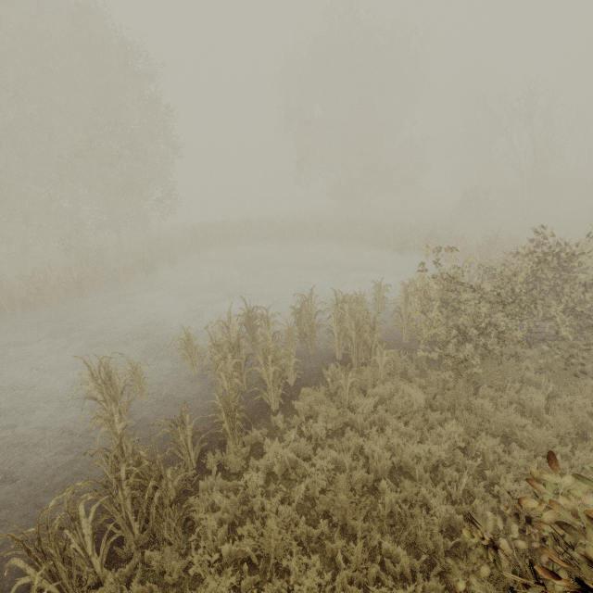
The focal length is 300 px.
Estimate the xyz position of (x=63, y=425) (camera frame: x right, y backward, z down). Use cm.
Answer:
(-566, -721, 314)

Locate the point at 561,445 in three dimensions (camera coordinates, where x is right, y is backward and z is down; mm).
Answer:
(5190, -5797, 2907)

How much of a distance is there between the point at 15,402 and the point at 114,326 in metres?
4.34

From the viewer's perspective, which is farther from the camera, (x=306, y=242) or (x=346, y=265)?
(x=306, y=242)

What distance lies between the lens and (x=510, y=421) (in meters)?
6.04

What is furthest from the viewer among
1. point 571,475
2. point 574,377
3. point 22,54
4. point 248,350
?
point 22,54

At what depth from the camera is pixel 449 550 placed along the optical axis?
4.33 metres

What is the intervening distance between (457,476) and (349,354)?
387 cm

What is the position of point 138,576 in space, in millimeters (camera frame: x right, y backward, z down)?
(-2173, -4078, 3855)

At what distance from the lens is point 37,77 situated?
16266 mm

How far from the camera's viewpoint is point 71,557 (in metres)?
3.93

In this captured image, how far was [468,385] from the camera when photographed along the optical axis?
7277 mm

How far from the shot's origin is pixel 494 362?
7.96 m

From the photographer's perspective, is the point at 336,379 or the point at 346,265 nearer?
the point at 336,379

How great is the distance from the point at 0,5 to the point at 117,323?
59.7 ft

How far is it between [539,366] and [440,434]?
13.4 ft

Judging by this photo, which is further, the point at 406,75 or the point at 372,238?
the point at 406,75

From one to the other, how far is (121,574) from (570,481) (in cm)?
555

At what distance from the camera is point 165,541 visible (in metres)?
4.67

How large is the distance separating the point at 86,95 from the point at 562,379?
1041 inches

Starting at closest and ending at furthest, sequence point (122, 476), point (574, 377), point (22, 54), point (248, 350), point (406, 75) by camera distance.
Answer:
1. point (122, 476)
2. point (574, 377)
3. point (248, 350)
4. point (22, 54)
5. point (406, 75)

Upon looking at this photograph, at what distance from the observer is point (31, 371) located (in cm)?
952
